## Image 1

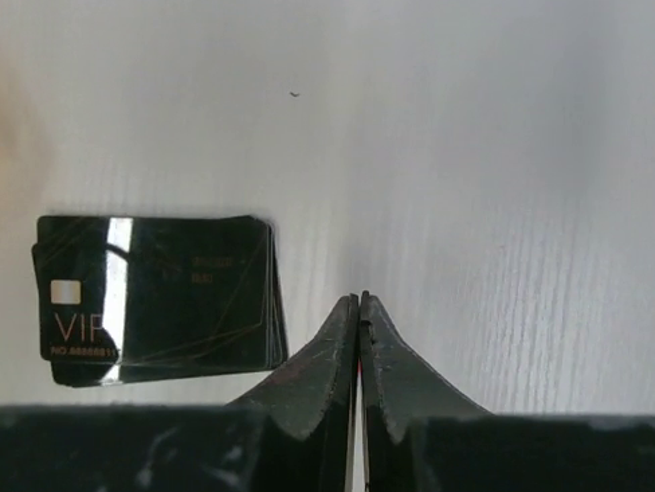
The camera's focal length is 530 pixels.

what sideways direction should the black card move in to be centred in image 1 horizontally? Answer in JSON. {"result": "right"}
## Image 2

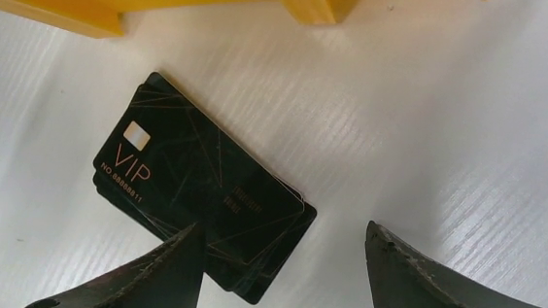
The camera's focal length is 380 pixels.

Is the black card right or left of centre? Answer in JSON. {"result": "left"}
